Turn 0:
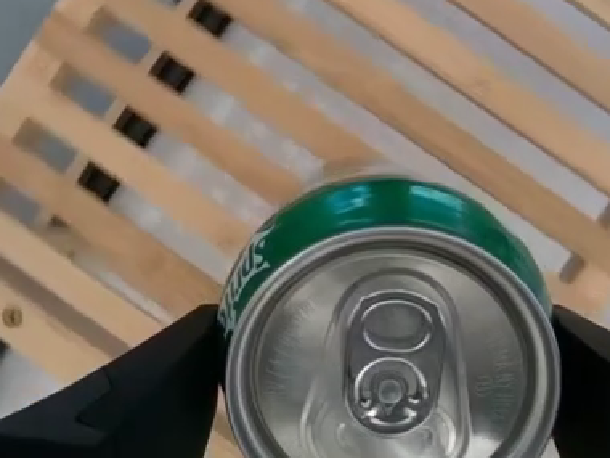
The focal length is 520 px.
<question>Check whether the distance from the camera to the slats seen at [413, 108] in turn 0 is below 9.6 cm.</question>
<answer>no</answer>
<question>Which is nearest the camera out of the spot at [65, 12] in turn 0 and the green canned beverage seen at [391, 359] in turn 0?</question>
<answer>the green canned beverage seen at [391, 359] in turn 0</answer>
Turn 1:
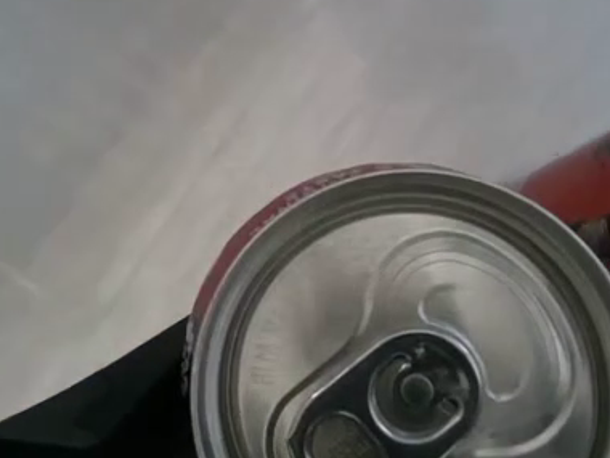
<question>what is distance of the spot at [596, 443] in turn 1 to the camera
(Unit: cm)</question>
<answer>6.4 cm</answer>
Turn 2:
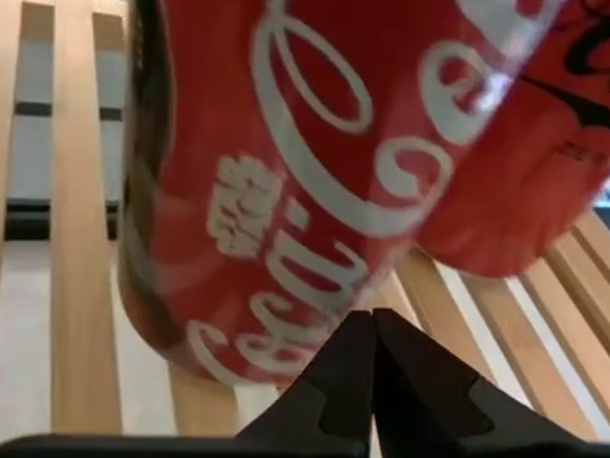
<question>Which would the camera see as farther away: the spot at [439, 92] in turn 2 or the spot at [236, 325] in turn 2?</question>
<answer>the spot at [236, 325] in turn 2</answer>
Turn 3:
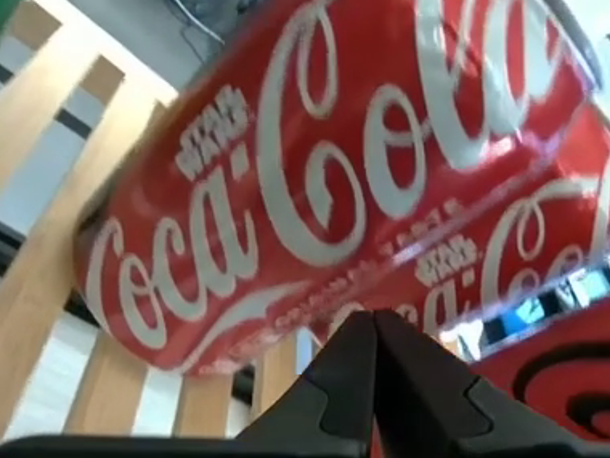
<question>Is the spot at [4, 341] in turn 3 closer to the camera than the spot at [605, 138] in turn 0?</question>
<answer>yes</answer>
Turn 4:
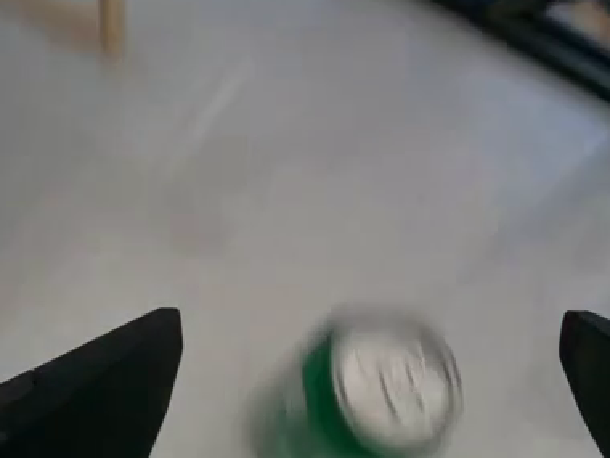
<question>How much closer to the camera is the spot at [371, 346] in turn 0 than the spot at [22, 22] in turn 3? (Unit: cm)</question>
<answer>10.2 cm</answer>
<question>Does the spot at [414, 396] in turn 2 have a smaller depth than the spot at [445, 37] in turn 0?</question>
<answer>yes</answer>
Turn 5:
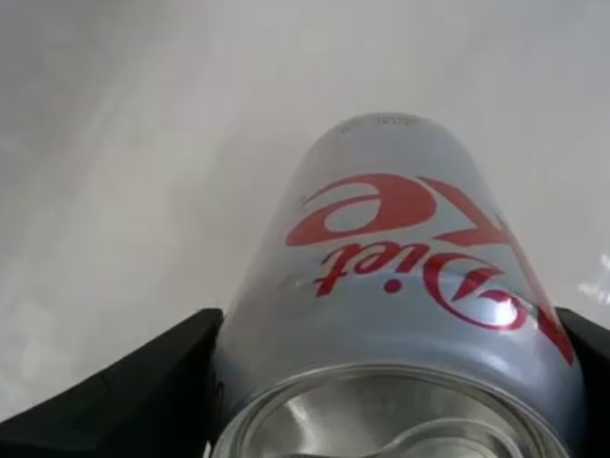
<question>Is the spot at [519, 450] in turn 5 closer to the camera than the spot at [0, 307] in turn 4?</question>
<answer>yes</answer>
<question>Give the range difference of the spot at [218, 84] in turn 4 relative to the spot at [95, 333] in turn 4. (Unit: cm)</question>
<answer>11.7 cm</answer>
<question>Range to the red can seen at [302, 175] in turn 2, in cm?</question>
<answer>8.4 cm</answer>
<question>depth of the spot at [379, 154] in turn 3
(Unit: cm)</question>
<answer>9.8 cm</answer>
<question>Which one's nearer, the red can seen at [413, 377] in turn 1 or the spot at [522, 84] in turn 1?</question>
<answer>the red can seen at [413, 377] in turn 1</answer>
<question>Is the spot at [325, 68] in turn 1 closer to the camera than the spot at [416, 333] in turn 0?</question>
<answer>no</answer>
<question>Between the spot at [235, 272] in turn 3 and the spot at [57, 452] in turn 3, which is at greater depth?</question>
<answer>the spot at [235, 272] in turn 3</answer>
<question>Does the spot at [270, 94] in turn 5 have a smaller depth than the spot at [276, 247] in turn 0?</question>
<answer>no</answer>
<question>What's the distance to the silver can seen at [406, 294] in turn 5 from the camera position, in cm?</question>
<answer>7.3 cm</answer>
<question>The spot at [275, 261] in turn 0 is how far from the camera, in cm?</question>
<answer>8.8 cm</answer>
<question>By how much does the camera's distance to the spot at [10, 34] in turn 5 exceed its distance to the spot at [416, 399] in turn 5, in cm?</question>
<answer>21.1 cm</answer>
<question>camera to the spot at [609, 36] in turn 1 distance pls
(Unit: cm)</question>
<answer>24.1 cm</answer>
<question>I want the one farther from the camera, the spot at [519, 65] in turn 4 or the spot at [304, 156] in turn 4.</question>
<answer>the spot at [519, 65] in turn 4</answer>
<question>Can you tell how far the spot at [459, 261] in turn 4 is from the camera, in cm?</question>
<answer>39.4 cm</answer>
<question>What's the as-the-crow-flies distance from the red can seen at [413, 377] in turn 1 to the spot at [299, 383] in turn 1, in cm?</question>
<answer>1.4 cm</answer>
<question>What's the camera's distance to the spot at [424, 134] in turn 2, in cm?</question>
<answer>7.9 cm</answer>
